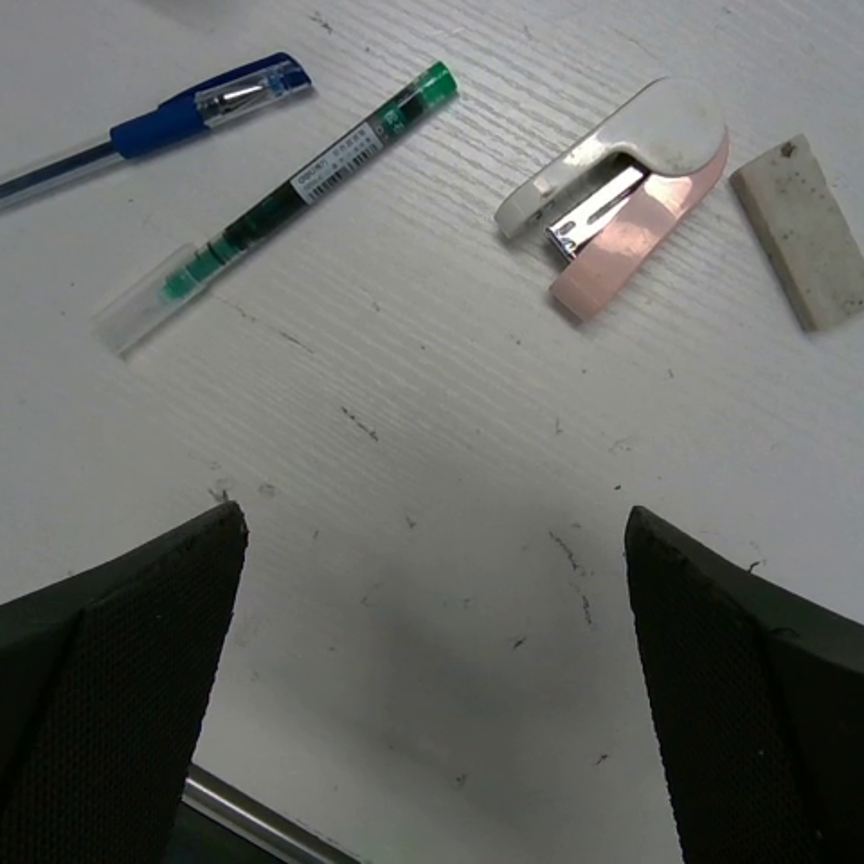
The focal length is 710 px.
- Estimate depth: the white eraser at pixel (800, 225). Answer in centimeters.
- about 20.3 cm
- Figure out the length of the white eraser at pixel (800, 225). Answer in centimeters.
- about 5.3 cm
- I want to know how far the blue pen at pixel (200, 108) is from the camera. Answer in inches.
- about 8.5 in
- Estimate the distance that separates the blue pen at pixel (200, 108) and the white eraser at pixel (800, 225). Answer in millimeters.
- about 184 mm
